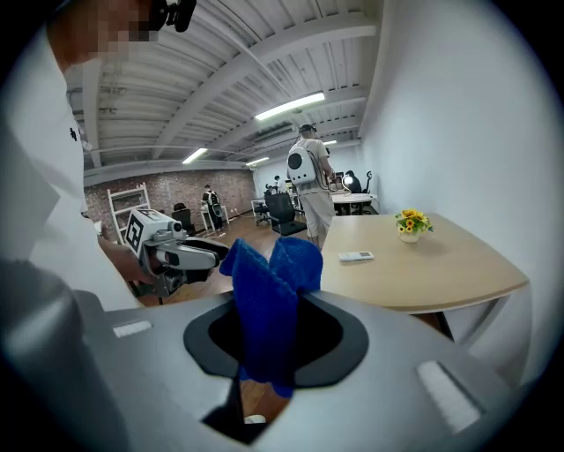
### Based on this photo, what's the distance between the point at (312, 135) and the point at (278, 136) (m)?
2.34 m

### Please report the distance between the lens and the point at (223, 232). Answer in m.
3.74 m

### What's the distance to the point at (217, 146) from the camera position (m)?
3.32 m

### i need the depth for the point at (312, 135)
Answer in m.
1.39 m

